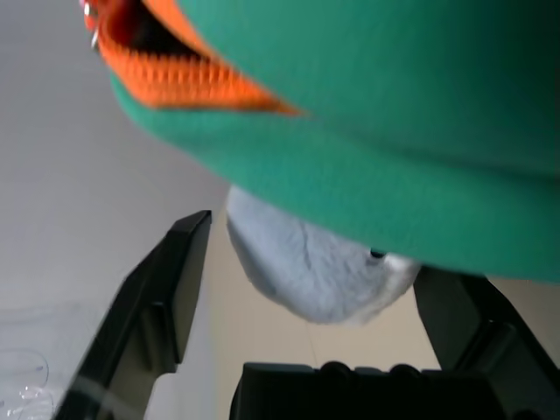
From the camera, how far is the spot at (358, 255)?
approx. 9.9 centimeters

